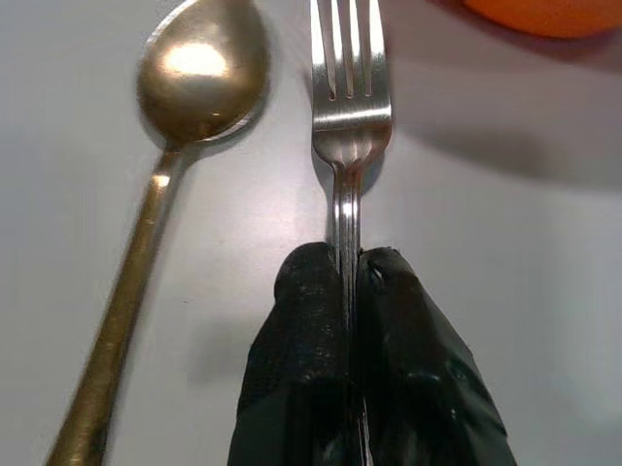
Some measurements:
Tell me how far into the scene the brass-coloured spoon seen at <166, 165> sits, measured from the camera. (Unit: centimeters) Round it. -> 12 cm.
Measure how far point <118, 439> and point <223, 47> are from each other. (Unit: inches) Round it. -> 4 in.
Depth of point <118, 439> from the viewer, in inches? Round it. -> 4 in.
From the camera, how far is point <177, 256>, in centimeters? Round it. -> 11 cm.
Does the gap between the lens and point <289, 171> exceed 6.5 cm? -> Yes.
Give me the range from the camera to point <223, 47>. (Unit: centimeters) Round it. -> 12 cm.
